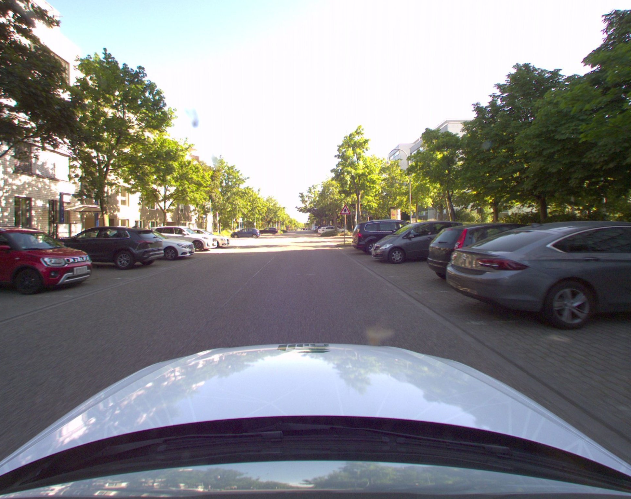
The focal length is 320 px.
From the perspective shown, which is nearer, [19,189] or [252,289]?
[252,289]

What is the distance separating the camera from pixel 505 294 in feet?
15.5

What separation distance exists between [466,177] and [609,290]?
587 inches

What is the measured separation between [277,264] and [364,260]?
390 centimetres

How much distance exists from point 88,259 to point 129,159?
10.2m

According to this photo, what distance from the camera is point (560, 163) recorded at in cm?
1316

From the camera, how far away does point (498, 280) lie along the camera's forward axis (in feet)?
15.6

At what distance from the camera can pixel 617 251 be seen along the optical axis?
4711 mm

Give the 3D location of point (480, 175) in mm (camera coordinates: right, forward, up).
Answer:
(9179, 17988, 4114)

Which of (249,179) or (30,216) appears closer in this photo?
(30,216)

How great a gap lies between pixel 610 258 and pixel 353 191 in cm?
2365

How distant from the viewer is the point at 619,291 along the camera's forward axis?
471cm

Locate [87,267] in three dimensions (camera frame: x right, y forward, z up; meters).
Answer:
(-6.17, 8.23, -0.47)

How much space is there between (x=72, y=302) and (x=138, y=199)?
24485 millimetres

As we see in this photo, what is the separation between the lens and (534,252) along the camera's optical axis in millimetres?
4738

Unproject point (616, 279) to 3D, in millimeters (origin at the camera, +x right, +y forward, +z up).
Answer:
(4124, 4635, -383)

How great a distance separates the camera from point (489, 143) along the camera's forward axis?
18326mm

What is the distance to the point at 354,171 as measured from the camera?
24.3m

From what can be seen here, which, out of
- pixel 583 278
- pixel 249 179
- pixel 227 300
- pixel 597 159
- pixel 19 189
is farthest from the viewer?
pixel 249 179

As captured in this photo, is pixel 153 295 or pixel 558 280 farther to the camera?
pixel 153 295

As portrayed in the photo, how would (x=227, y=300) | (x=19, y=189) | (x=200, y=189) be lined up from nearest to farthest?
(x=227, y=300)
(x=19, y=189)
(x=200, y=189)

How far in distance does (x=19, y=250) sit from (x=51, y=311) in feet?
9.00

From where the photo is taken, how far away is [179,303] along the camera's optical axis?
6439 millimetres
